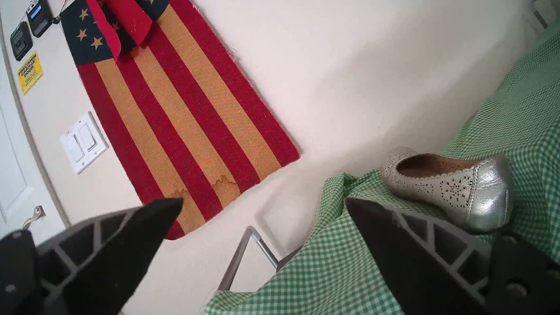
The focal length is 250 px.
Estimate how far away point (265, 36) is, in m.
0.56
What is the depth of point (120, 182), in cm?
56.4
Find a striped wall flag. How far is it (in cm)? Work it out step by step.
Pixel: (192, 133)
Endpoints: (106, 133), (224, 48)
Apparent size = sqrt((224 - 106)^2 + (133 - 48)^2) = 145 px
Real size ≈ 33.6 cm
Distance = focal length * real size / apparent size = 250 * 33.6 / 145 = 57.9 cm
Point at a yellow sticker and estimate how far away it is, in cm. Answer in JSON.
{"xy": [29, 72], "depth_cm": 64.1}
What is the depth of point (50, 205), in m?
0.57
